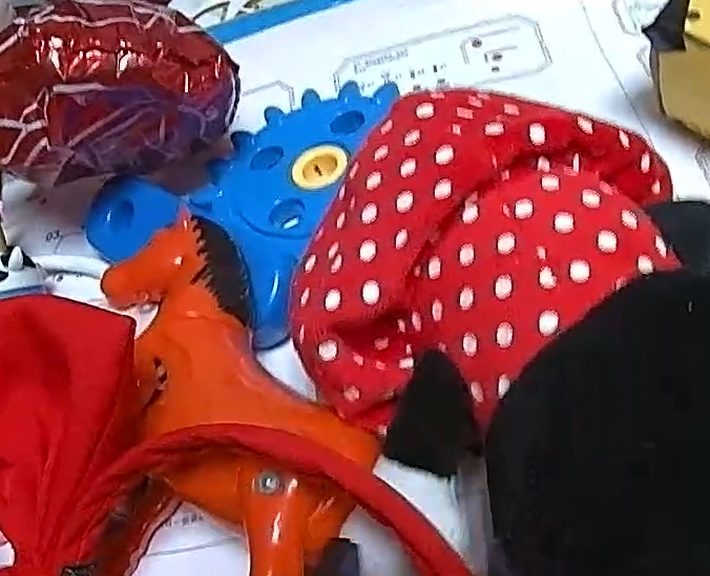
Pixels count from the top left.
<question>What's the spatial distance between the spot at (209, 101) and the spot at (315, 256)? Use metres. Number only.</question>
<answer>0.130</answer>
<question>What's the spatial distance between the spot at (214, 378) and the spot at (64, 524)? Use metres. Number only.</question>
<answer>0.064</answer>
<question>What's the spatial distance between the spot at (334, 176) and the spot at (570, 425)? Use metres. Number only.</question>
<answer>0.205</answer>
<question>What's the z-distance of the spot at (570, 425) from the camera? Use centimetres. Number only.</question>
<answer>15.6</answer>
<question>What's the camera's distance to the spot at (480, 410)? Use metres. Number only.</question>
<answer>0.186</answer>
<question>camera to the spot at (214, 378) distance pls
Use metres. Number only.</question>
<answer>0.237</answer>
